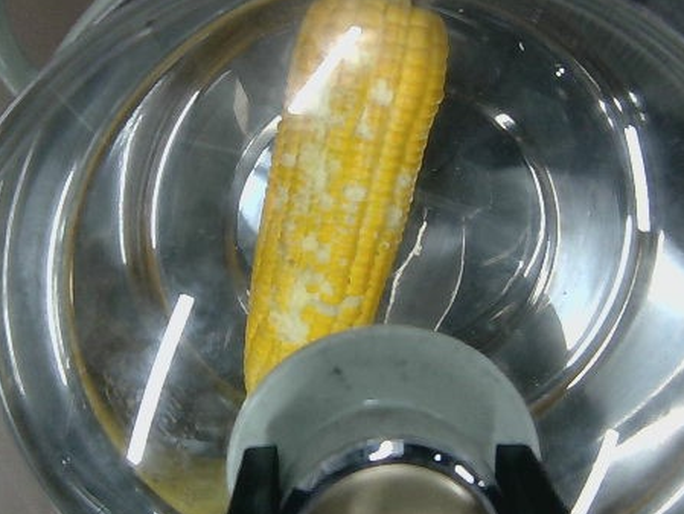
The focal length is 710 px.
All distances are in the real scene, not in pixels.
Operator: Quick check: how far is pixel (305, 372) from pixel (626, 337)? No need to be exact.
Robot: 165 mm
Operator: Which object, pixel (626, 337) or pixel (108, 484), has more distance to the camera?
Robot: Pixel (626, 337)
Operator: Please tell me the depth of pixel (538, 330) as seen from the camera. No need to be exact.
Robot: 294 mm
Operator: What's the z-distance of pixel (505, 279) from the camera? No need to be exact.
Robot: 296 mm
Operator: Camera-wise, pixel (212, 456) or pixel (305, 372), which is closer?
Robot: Pixel (305, 372)
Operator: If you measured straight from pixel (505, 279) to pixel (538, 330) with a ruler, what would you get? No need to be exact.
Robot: 25 mm
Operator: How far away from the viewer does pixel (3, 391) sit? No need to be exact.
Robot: 208 mm
